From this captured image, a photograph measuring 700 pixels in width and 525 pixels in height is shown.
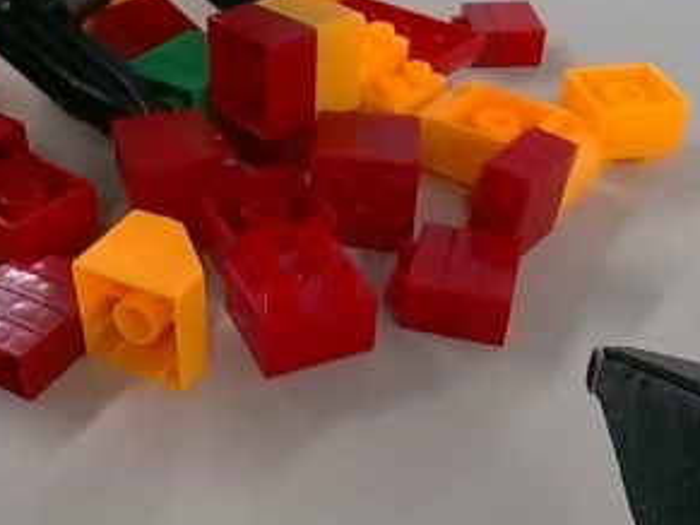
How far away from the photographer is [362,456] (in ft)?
0.71

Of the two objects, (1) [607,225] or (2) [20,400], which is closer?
(2) [20,400]

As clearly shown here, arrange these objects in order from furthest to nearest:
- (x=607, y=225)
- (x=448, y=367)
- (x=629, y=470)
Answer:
(x=607, y=225) > (x=448, y=367) > (x=629, y=470)

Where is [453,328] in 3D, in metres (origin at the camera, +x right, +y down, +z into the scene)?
(0.026, 0.017, 0.252)

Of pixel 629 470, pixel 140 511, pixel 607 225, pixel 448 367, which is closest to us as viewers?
pixel 629 470

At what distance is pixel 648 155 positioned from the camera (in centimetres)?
32.7

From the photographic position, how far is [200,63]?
315mm

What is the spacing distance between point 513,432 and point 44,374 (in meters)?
0.11

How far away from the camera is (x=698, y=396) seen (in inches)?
3.46

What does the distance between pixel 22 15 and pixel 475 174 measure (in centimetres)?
15.5

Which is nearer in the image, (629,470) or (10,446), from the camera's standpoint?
(629,470)

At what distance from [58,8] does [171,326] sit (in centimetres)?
13.9

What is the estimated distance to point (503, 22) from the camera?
0.39 metres

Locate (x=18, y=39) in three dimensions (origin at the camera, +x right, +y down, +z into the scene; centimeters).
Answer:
(-11.1, -7.4, 31.1)

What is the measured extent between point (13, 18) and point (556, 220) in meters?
0.18

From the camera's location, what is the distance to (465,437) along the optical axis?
0.23m

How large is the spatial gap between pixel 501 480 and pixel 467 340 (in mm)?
48

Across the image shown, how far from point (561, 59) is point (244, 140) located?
0.16m

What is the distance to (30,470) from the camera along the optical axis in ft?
0.68

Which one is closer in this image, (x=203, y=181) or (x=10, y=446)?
(x=10, y=446)

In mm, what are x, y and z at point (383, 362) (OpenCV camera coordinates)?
(8, 25, 244)

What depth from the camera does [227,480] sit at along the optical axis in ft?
0.69

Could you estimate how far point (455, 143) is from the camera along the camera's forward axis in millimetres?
302
